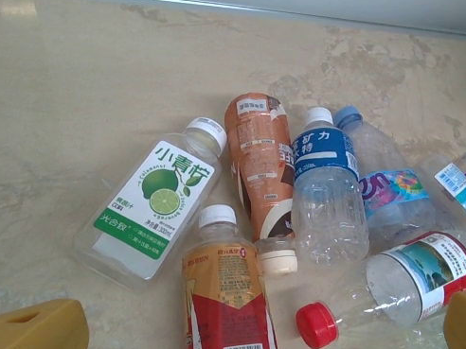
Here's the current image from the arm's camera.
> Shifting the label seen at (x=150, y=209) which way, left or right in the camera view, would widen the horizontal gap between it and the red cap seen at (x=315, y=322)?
Left.
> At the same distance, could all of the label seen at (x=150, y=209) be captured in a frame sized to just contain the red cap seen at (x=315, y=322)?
No.
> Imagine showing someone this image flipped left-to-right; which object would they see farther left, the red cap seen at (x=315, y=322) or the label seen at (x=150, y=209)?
The red cap.
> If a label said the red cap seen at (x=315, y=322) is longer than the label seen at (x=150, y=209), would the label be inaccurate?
Yes.
